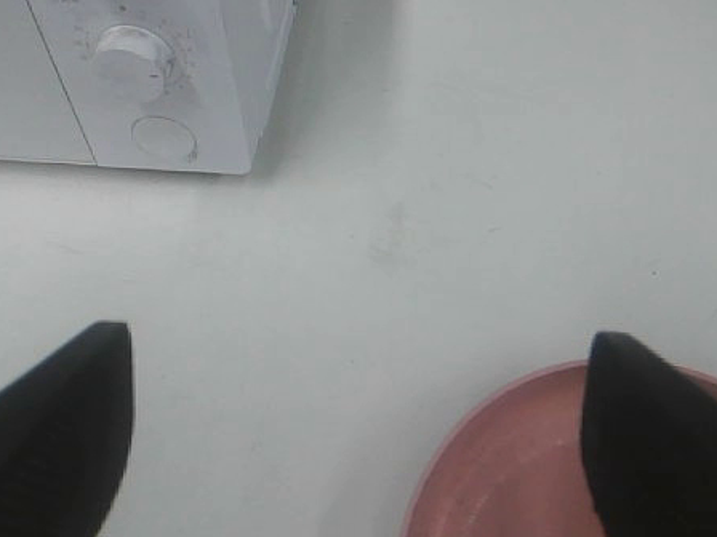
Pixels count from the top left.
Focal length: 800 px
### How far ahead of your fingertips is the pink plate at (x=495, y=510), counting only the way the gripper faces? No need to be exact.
0.17 m

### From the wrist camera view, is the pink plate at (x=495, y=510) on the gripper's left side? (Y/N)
N

